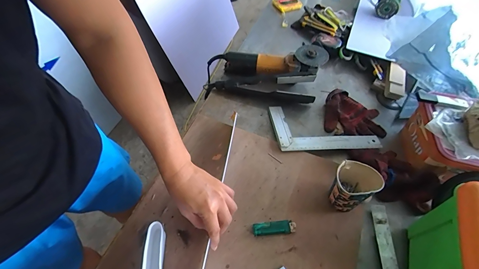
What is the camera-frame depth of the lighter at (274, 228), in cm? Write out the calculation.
Opposite edges: (252, 229), (296, 226)
True size across the view ~ 8.4 cm
Apparent size = sqrt((296 - 252)**2 + (229 - 226)**2) = 44 px
Focal length ~ 260 px
Depth = focal length * true size / apparent size = 260 * 8.4 / 44 = 49.6 cm
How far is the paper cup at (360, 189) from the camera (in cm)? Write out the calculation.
Opposite edges: (331, 204), (377, 170)
True size across the view ~ 11.0 cm
Apparent size = sqrt((377 - 331)**2 + (204 - 170)**2) = 57 px
Depth = focal length * true size / apparent size = 260 * 11.0 / 57 = 50.2 cm
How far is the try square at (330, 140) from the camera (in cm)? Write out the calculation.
Opposite edges: (275, 137), (378, 137)
True size across the view ~ 25.7 cm
Apparent size = 378 - 275 = 103 px
Depth = focal length * true size / apparent size = 260 * 25.7 / 103 = 64.9 cm
